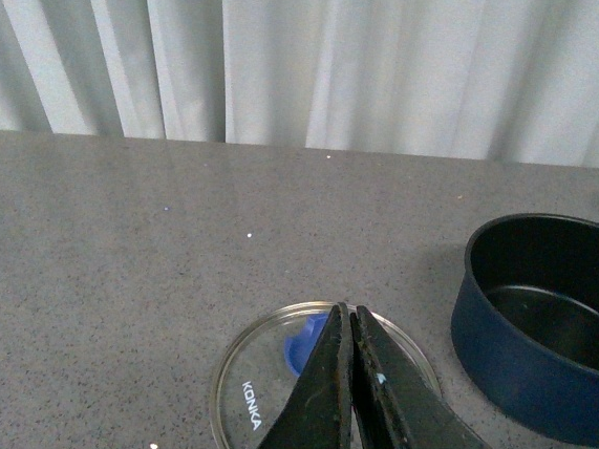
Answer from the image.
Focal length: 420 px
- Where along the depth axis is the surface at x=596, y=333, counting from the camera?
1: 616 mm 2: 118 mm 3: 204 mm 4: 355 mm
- 4: 355 mm
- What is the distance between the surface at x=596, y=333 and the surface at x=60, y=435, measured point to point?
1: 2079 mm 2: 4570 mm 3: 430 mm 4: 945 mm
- 3: 430 mm
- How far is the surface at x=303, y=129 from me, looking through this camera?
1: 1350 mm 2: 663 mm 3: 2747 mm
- 2: 663 mm
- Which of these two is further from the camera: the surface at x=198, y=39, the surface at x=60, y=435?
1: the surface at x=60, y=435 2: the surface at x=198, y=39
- 2: the surface at x=198, y=39
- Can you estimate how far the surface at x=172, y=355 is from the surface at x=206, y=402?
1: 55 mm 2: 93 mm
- 1: 55 mm
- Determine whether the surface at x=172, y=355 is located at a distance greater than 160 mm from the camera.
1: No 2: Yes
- 2: Yes
